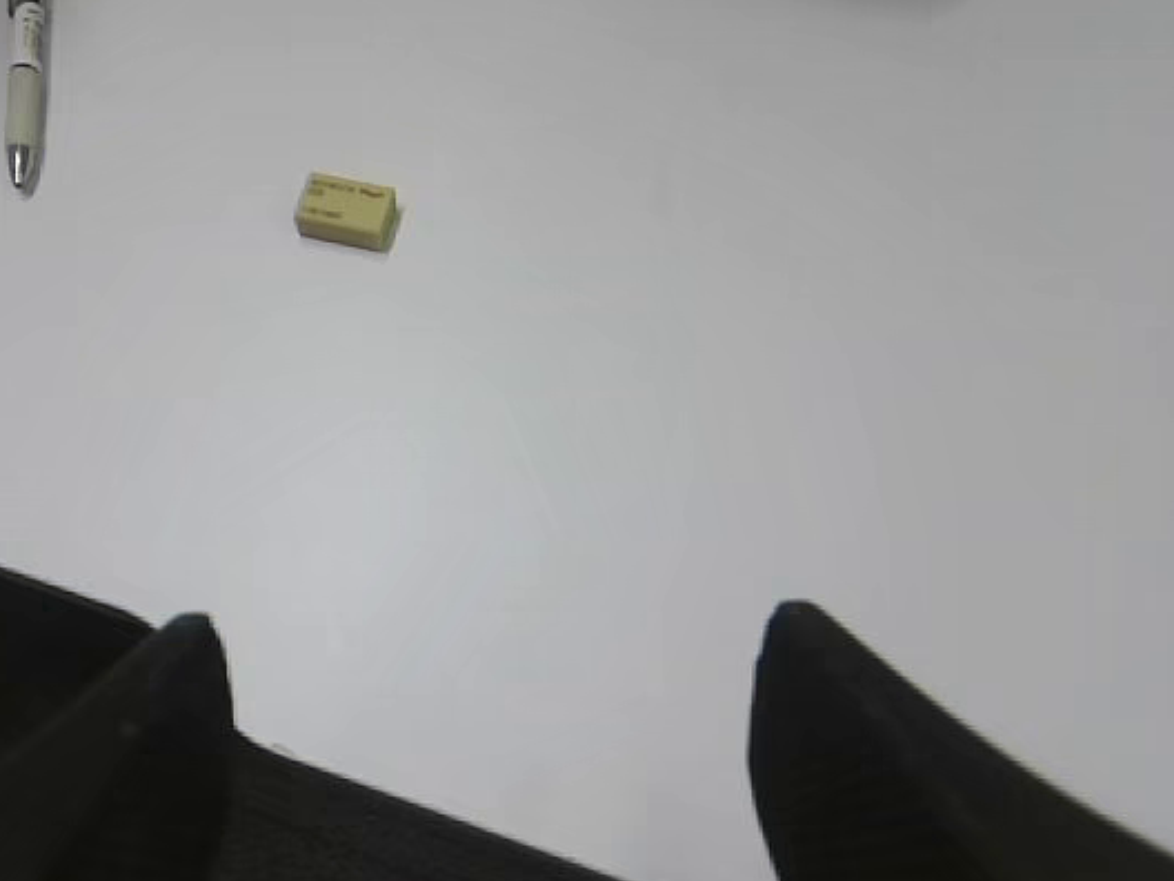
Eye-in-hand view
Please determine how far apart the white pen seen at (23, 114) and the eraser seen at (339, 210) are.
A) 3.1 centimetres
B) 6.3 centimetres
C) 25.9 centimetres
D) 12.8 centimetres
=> D) 12.8 centimetres
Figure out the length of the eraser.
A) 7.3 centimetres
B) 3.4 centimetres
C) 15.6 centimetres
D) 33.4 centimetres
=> B) 3.4 centimetres
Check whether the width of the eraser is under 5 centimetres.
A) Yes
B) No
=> A) Yes
